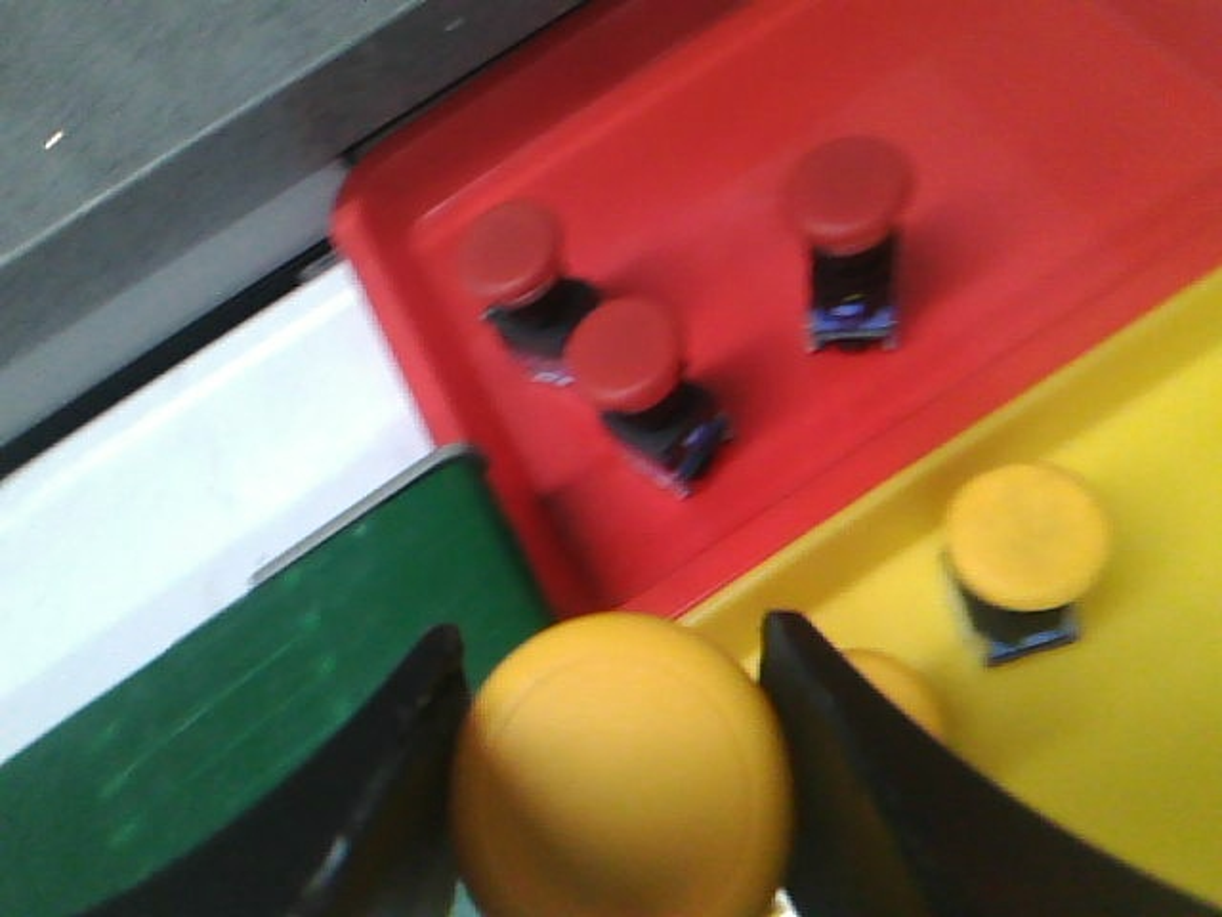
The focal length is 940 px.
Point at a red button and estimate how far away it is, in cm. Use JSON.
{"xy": [850, 186], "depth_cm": 28.5}
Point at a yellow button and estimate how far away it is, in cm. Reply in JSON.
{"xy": [1028, 535], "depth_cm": 23.2}
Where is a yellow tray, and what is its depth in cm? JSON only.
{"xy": [1100, 726], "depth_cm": 27.7}
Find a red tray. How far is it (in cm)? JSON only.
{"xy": [1058, 125], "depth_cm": 36.2}
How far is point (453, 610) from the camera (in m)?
0.277
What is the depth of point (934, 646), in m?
0.299
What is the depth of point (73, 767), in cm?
29.0
